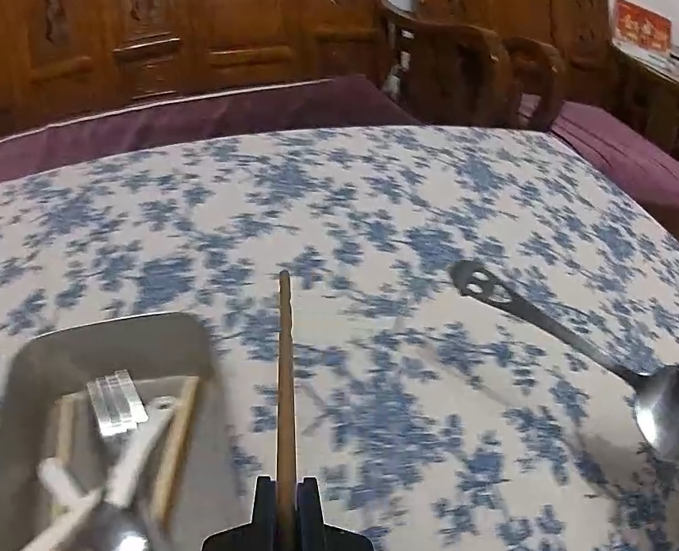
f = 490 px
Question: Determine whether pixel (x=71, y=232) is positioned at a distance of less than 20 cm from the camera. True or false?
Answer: false

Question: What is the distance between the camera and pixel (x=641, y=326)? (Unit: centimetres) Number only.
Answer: 37.5

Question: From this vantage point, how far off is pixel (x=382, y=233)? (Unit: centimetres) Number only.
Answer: 43.9

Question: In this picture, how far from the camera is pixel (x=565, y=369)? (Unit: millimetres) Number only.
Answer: 326

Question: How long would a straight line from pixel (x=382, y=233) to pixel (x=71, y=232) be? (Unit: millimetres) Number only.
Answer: 295

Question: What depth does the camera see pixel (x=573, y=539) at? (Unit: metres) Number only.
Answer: 0.223

